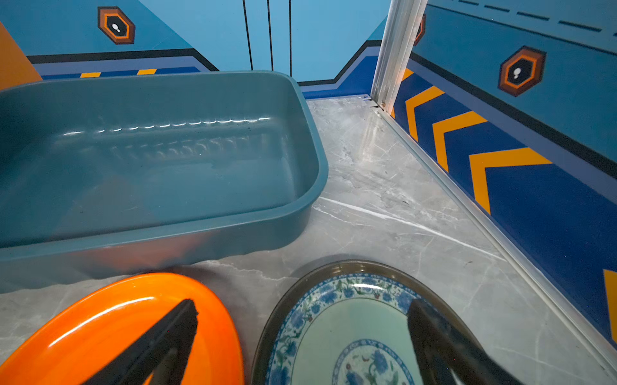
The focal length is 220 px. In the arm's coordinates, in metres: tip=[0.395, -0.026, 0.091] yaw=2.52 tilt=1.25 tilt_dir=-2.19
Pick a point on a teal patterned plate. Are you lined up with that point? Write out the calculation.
Teal patterned plate: at (335, 336)
Where the gripper would land if lowered vertically: (297, 350)
Gap right in the image: about 0.028 m
Gap up in the image: about 0.009 m
Image right, in the arm's axes = (cos(yaw), sin(yaw)) = (cos(2.52), sin(2.52)) = (-0.813, 0.582)
Image up, in the arm's axes = (-sin(yaw), cos(yaw)) = (-0.582, -0.813)
Move = gap right * image right + gap up * image up = 0.028 * (-0.813, 0.582) + 0.009 * (-0.582, -0.813) = (-0.028, 0.009) m
Target = tip + move = (0.395, -0.026) + (-0.028, 0.009) = (0.367, -0.017) m
Length of the move = sqrt((-0.028)^2 + 0.009^2) = 0.029 m
Lined up (within 0.02 m)? 0.029 >= 0.02, so no
